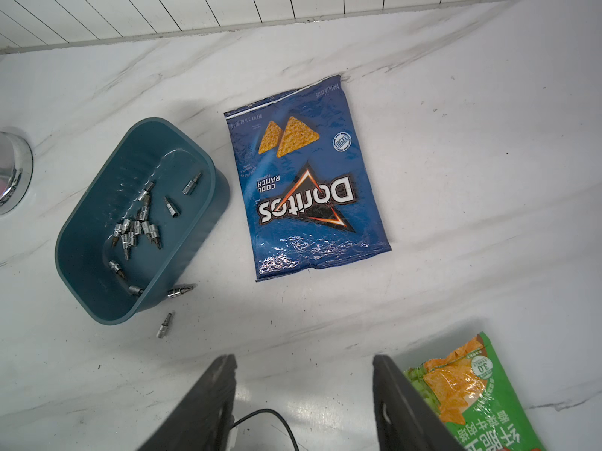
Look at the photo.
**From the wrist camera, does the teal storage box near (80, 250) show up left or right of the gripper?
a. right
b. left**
b

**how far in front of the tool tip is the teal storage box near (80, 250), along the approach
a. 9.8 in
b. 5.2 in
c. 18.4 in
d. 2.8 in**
a

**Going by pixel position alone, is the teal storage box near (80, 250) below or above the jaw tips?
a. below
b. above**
b

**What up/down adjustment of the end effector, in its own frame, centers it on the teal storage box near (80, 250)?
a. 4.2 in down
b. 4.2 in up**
a

